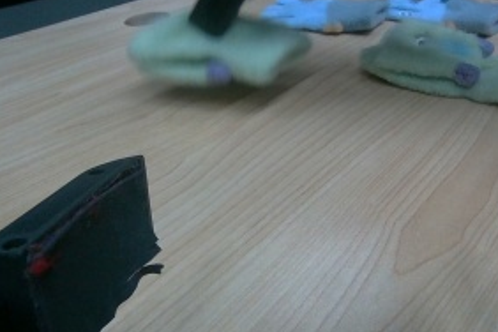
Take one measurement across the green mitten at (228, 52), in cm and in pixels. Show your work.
True size ≈ 11.1 cm
Endpoints: (131, 44), (297, 58)
Apparent size = sqrt((297 - 131)^2 + (58 - 44)^2) = 167 px
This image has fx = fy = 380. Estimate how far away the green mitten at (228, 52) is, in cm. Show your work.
Distance = focal length * true size / apparent size = 380 * 11.1 / 167 = 25.3 cm
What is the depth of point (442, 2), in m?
0.37
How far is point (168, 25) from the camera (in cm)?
25.9
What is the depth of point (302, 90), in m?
0.27
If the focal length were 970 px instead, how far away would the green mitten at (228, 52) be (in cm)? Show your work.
Distance = focal length * true size / apparent size = 970 * 11.1 / 167 = 64.5 cm
